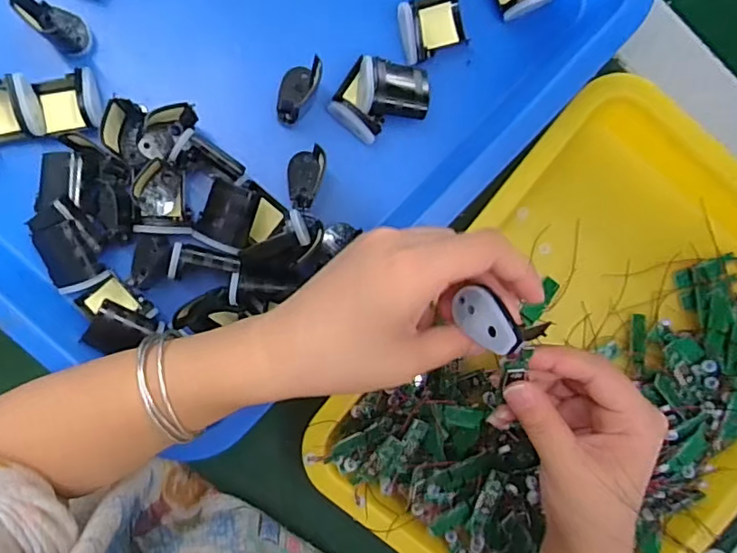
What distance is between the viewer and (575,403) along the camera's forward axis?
1.000 feet

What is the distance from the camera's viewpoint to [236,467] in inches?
14.51

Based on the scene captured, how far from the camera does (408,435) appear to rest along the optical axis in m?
0.35

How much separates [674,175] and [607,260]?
0.220 ft

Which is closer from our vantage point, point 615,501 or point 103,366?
point 615,501

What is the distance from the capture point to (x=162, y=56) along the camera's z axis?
364 mm

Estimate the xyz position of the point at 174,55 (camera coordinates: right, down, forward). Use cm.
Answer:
(-12.8, -14.4, 36.5)

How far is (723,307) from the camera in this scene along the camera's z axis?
39.6 centimetres

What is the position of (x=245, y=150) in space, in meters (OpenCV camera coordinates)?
(-0.082, -0.083, 0.368)

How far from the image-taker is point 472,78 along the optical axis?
1.243 feet

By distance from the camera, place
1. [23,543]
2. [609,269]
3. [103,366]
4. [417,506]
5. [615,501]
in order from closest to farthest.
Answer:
1. [23,543]
2. [615,501]
3. [103,366]
4. [417,506]
5. [609,269]

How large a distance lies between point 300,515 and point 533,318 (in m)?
0.21

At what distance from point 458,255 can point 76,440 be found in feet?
0.72

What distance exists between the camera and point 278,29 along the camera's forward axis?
37.2cm

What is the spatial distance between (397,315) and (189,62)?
9.57 inches

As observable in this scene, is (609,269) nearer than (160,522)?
No

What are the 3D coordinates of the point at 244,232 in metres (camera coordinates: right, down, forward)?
(-0.078, -0.027, 0.345)

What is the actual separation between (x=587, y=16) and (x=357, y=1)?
0.474ft

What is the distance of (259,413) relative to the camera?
33.2 centimetres

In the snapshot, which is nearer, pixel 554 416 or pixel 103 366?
pixel 554 416

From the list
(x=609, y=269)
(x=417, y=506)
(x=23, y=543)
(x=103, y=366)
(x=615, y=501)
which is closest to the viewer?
(x=23, y=543)

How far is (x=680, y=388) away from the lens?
388 millimetres

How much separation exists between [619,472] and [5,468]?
11.63 inches
